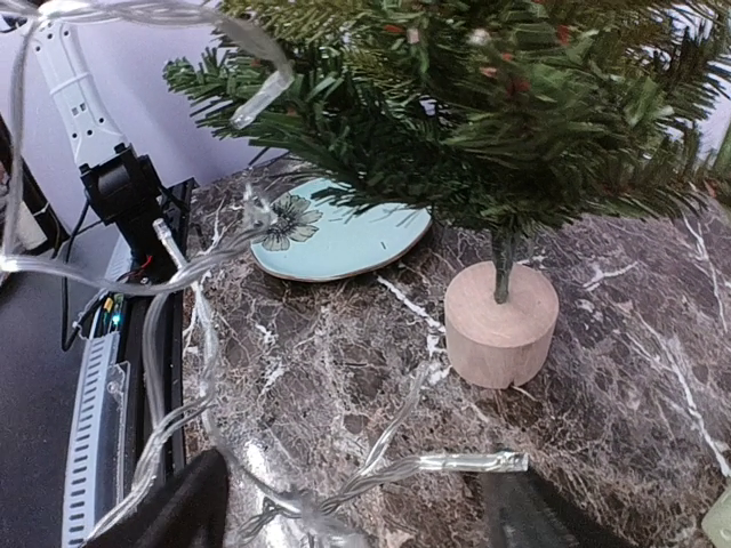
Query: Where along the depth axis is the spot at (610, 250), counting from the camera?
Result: Approx. 0.313 m
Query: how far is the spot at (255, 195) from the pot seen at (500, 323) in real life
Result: Approx. 0.410 m
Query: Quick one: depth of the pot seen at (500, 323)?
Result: Approx. 0.226 m
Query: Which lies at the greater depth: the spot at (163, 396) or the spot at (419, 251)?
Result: The spot at (419, 251)
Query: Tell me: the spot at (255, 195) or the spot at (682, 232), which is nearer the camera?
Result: The spot at (682, 232)
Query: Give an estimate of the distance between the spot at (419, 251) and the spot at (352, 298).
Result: Approx. 0.081 m
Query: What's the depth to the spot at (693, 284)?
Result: Approx. 0.256 m
